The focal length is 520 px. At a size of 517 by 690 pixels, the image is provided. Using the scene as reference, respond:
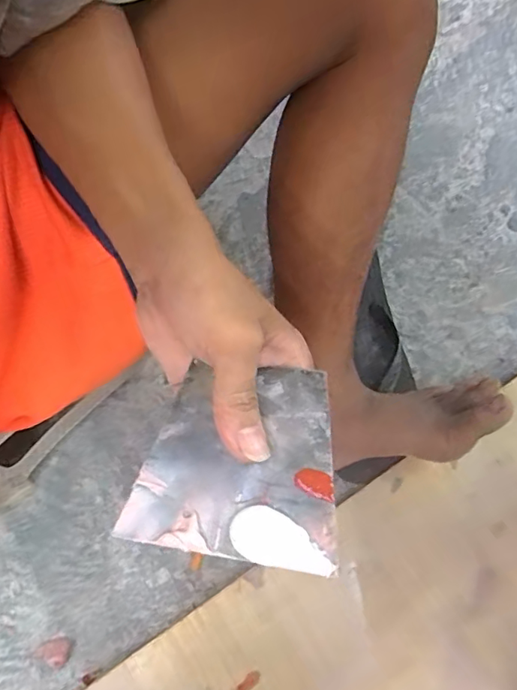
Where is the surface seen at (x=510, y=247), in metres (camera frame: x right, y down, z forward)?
(0.315, -0.122, 0.654)

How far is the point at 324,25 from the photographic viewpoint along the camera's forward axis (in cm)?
40.4

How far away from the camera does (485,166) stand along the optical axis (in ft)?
2.244

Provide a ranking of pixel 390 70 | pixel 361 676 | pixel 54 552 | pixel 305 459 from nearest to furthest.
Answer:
1. pixel 305 459
2. pixel 390 70
3. pixel 361 676
4. pixel 54 552

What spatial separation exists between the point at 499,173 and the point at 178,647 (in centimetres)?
67.1

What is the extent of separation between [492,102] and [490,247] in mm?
230

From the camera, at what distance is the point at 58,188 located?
0.375m

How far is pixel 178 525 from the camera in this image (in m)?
0.248

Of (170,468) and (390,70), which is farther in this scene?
(390,70)

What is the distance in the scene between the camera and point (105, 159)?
30.2 cm

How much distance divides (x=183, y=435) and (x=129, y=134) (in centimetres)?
17.8

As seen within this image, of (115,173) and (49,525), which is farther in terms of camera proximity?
(49,525)

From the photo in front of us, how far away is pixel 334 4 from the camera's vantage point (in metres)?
0.396

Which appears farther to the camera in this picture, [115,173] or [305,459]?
[115,173]

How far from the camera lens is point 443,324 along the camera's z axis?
2.037 ft

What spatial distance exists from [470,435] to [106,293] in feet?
1.111

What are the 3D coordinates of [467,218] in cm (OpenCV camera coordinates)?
(26.7, -16.1, 66.7)

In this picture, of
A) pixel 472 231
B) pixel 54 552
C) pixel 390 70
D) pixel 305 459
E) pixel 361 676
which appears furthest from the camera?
pixel 472 231

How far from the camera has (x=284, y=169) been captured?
450mm

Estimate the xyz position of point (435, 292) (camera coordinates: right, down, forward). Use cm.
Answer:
(21.6, -6.4, 63.8)

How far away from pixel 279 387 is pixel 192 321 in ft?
0.191

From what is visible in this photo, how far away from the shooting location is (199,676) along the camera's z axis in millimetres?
487

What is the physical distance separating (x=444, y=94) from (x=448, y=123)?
0.052 m
